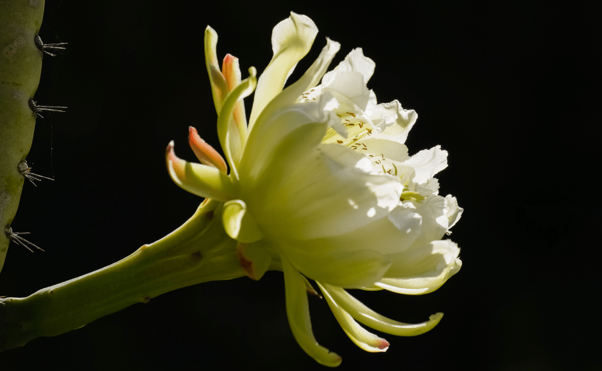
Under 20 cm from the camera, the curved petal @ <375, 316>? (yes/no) no
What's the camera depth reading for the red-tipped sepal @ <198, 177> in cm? roughly 24.6 cm
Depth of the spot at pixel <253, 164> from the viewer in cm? roughly 26.0 cm
